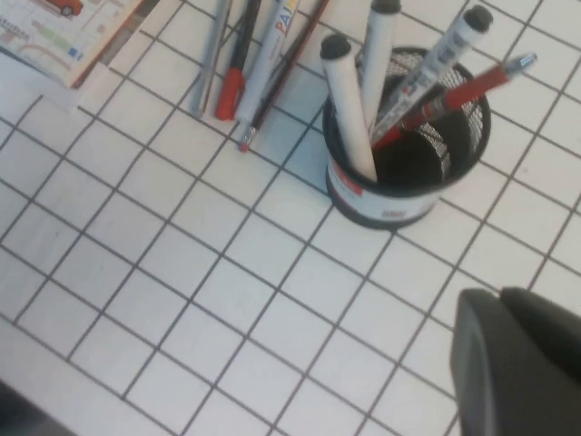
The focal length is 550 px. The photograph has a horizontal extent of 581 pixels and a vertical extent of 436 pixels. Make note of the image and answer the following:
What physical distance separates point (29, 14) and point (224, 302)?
26.8 cm

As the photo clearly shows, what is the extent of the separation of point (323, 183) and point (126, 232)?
147 mm

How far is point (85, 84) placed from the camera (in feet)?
1.40

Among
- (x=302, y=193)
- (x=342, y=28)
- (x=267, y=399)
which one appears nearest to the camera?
(x=267, y=399)

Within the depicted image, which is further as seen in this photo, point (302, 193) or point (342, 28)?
point (342, 28)

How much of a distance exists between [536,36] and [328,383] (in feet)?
0.99

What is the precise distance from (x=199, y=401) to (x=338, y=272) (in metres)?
0.13

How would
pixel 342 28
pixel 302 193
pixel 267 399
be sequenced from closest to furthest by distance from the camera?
1. pixel 267 399
2. pixel 302 193
3. pixel 342 28

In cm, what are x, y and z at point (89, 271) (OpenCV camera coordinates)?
(-13.8, 3.3, 39.3)

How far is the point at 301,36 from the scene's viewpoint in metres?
0.42

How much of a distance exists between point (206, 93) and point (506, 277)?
25.4cm

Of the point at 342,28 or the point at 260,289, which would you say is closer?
the point at 260,289

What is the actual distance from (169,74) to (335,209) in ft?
0.55

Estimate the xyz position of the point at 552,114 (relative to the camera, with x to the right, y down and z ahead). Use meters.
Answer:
(0.195, -0.080, 0.402)

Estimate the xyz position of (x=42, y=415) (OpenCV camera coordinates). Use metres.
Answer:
(-0.161, 0.128, 0.371)

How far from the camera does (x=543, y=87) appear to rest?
40.8 cm

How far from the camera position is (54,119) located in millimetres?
423

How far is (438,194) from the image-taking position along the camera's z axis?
1.060ft

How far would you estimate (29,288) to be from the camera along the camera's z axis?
393 mm

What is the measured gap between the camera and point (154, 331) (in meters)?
0.38

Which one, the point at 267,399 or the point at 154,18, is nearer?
the point at 267,399

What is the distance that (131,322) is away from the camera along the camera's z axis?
38.2 centimetres

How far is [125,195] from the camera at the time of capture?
0.41 m
